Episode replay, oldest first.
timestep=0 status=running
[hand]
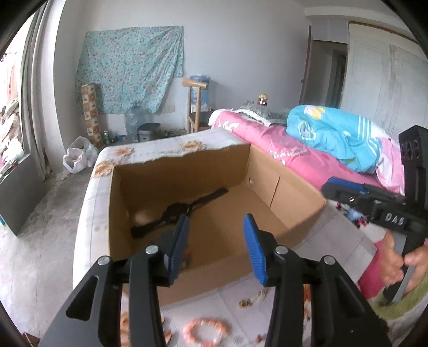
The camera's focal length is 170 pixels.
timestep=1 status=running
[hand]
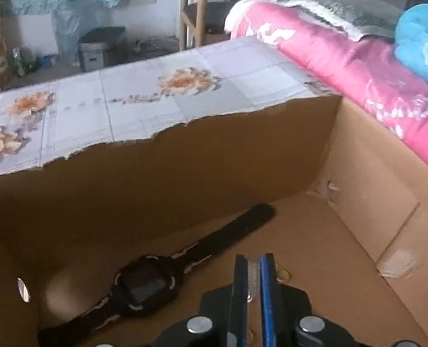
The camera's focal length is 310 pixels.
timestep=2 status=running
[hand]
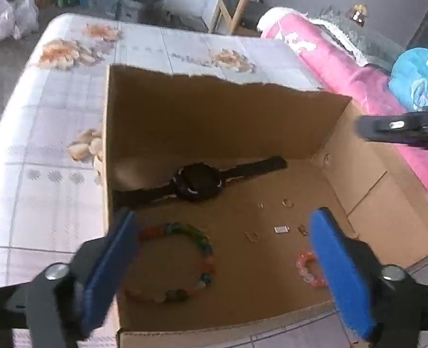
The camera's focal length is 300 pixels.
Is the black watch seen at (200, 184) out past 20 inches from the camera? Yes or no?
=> no
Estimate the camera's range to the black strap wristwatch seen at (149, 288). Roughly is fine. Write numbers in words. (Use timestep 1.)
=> eight inches
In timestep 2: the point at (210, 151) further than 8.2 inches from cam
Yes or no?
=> yes
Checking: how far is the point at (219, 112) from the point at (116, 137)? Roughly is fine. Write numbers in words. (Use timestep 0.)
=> sixty inches
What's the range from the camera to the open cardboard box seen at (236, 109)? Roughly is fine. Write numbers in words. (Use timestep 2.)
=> twelve inches
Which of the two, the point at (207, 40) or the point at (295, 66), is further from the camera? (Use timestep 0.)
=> the point at (295, 66)
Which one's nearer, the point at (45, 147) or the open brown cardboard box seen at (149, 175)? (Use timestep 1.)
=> the open brown cardboard box seen at (149, 175)
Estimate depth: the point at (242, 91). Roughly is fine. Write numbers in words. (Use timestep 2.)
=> twelve inches
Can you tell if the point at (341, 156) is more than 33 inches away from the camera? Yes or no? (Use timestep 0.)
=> no
